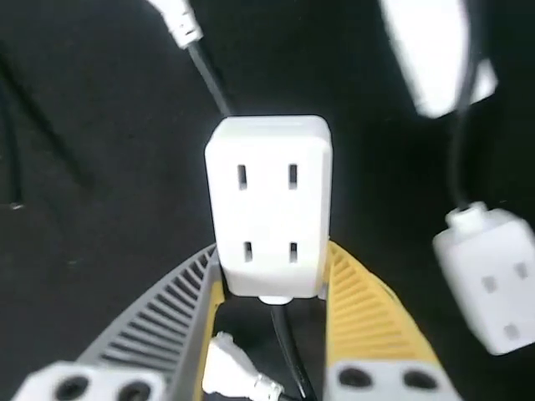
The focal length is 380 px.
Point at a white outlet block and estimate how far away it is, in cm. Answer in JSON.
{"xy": [268, 163], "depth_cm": 10.2}
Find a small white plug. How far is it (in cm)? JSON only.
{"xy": [231, 375], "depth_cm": 16.6}
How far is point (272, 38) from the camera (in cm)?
16.1
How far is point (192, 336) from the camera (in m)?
0.089
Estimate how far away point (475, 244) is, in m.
0.140
